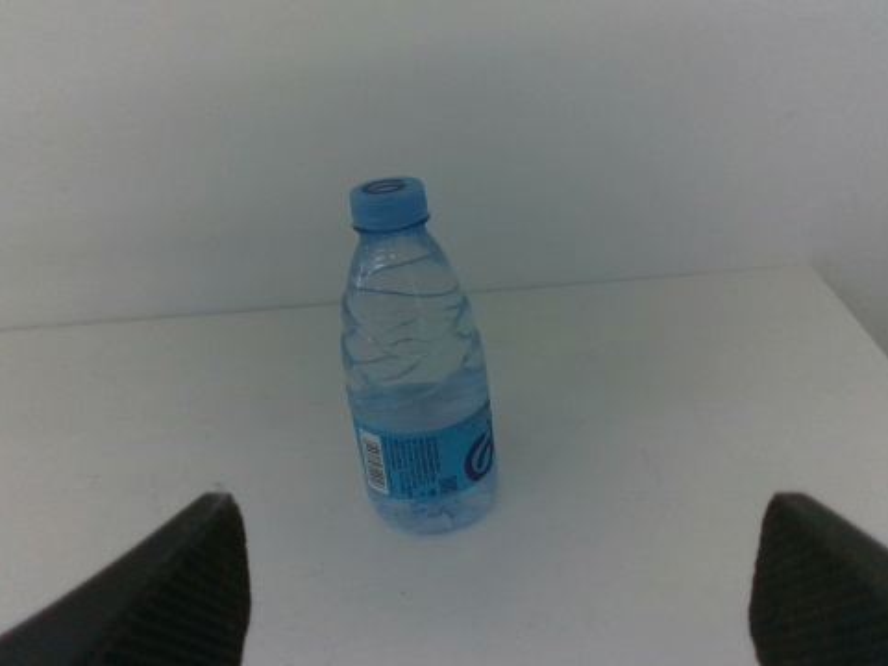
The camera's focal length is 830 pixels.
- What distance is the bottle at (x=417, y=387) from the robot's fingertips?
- 23.9 centimetres.
